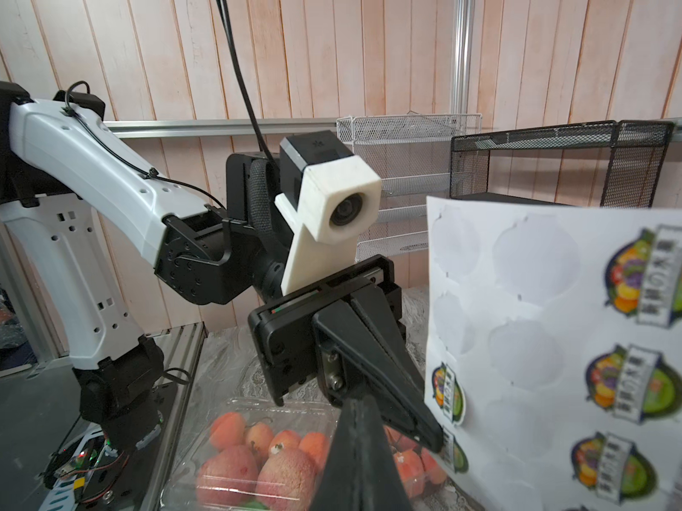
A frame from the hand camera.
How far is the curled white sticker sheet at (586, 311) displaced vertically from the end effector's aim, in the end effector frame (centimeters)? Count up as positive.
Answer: +4.5
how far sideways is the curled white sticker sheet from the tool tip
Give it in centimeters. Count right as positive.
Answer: +5.4
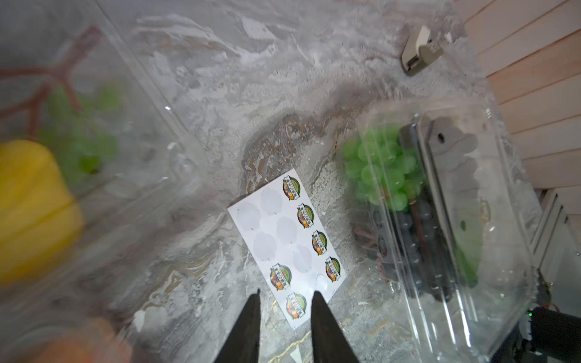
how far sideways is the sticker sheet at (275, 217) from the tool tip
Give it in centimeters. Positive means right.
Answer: -0.9
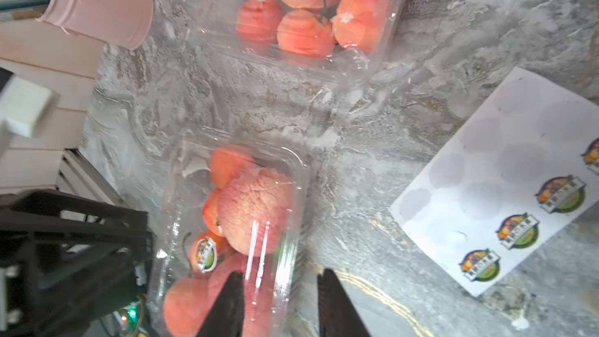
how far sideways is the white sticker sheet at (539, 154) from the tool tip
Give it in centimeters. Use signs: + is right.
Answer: +15.0
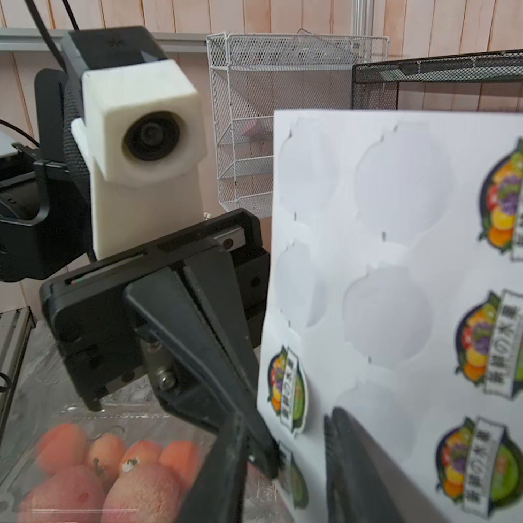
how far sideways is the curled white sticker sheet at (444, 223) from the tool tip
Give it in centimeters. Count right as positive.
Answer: +3.0
